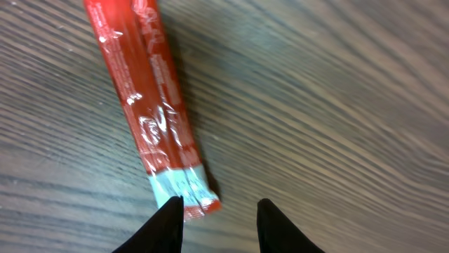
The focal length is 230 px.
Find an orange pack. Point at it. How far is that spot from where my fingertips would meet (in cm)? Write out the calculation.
Where the fingertips would meet: pixel (222, 209), depth ≈ 9.5 cm
Orange pack: pixel (125, 20), depth ≈ 9.7 cm
Ahead = object depth - fingertip depth = 9.7 - 9.5 = 0.2 cm
Right of the fingertips ≈ -4.2 cm
Down from the fingertips ≈ -8.0 cm
Total distance = √(ahead² + right² + down²) = √(0.2² + (-4.2)² + (-8.0)²) = 9.0 cm
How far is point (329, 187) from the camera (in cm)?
13.7
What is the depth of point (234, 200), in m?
0.133
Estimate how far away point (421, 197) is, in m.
0.146
